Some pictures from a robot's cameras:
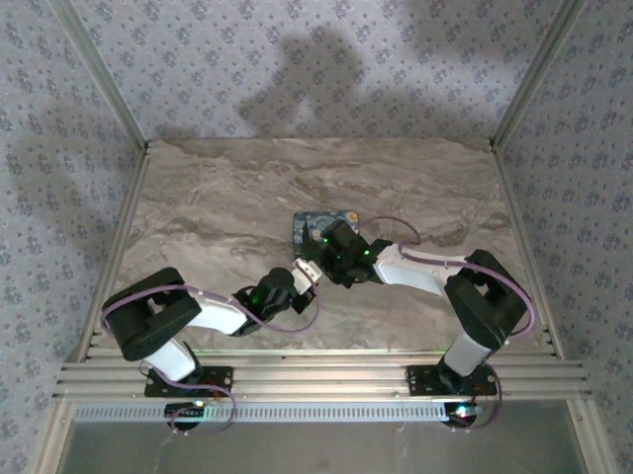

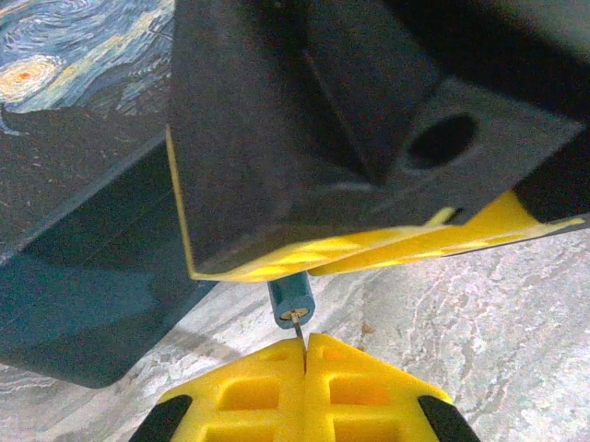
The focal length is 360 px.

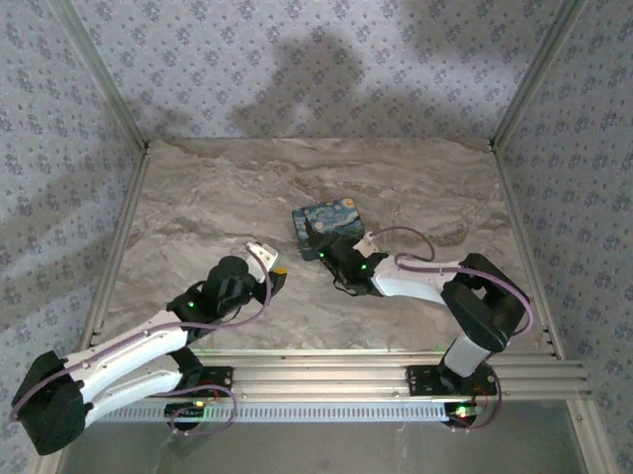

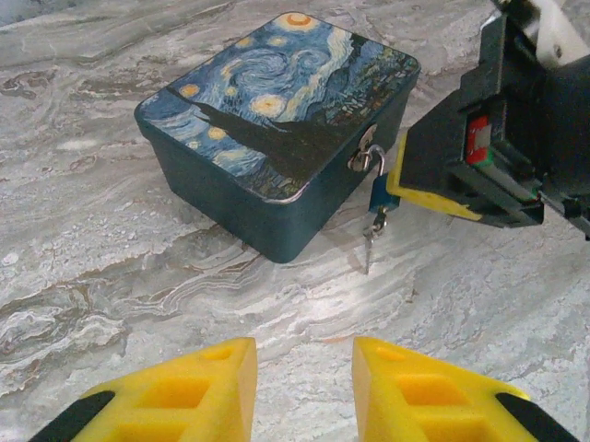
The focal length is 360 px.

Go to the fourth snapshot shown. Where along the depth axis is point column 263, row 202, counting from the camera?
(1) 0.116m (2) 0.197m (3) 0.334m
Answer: 2
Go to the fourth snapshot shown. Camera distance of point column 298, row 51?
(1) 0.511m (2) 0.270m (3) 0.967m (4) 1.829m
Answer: 2
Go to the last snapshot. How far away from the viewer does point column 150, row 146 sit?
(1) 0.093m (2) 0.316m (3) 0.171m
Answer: 2
